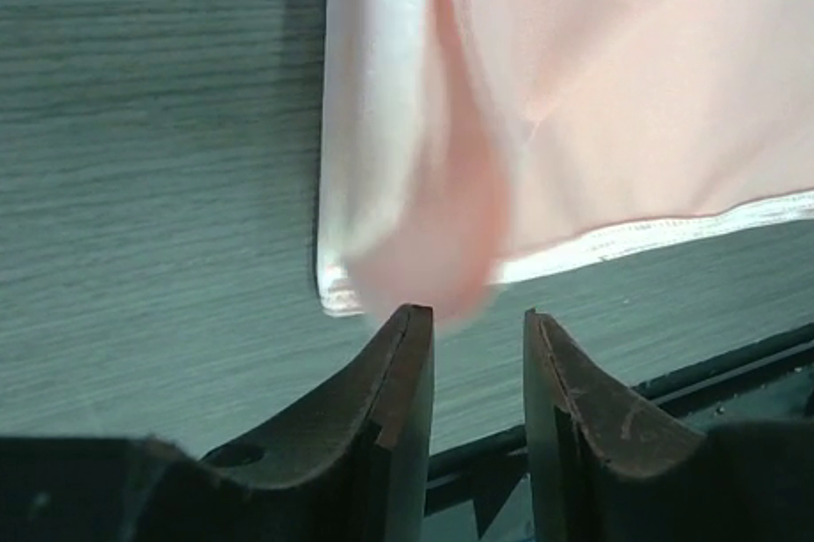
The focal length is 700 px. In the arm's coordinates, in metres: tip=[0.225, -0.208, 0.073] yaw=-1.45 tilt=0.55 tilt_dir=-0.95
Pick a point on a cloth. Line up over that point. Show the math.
Cloth: at (625, 30)
Where the gripper would land: (370, 189)
Error right in the image ≈ 0.081 m
Error up in the image ≈ 0.034 m
Image right, in the arm's axes = (cos(yaw), sin(yaw)) = (cos(-1.45), sin(-1.45)) = (0.121, -0.993)
Image up, in the arm's axes = (-sin(yaw), cos(yaw)) = (0.993, 0.121)
Move = error right · image right + error up · image up = 0.081 · (0.121, -0.993) + 0.034 · (0.993, 0.121) = (0.044, -0.076) m
Goal = tip + move = (0.225, -0.208) + (0.044, -0.076) = (0.269, -0.284) m
Length of the move = √(0.044² + (-0.076)²) = 0.088 m
Lined up already (within 0.02 m)? 0.088 ≥ 0.02, so no
